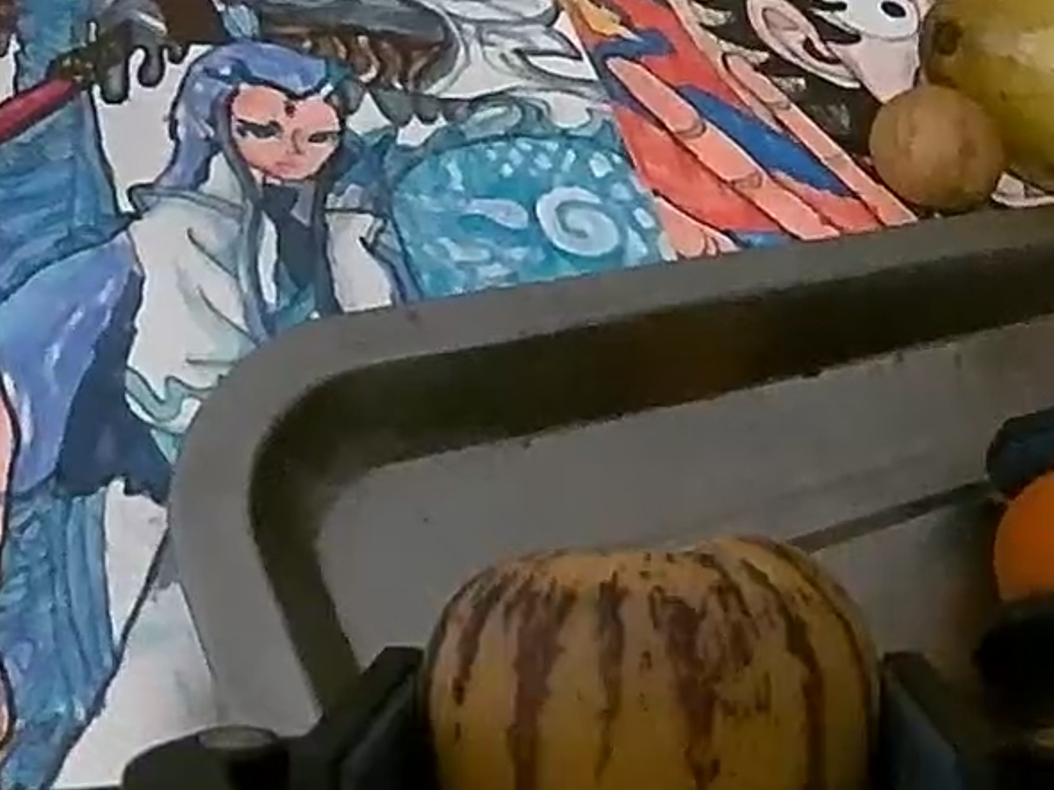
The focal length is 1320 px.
**Question:** Regardless of apparent size in the photo, which is smaller, the small brown fruit near (933, 145) or the striped yellow melon-like fruit near (648, 758)?
**Answer:** The small brown fruit.

**Question:** Is the small brown fruit near (933, 145) to the left or right of the striped yellow melon-like fruit near (648, 758) in the image?
**Answer:** Right.

**Question:** in the image, relative to the small brown fruit near (933, 145), is the metal tray near (280, 425) left or right?
**Answer:** Left.

**Question:** If the gripper picked up the metal tray near (280, 425), would it bring it closer to the camera or farther from the camera to place it at the small brown fruit near (933, 145)?
**Answer:** Farther.

**Question:** which way does the striped yellow melon-like fruit near (648, 758) move in the image to get to the small brown fruit near (933, 145), up or down?
**Answer:** Up.

**Question:** To end up at the striped yellow melon-like fruit near (648, 758), does the metal tray near (280, 425) have to move farther from the camera or closer to it?
**Answer:** Closer.

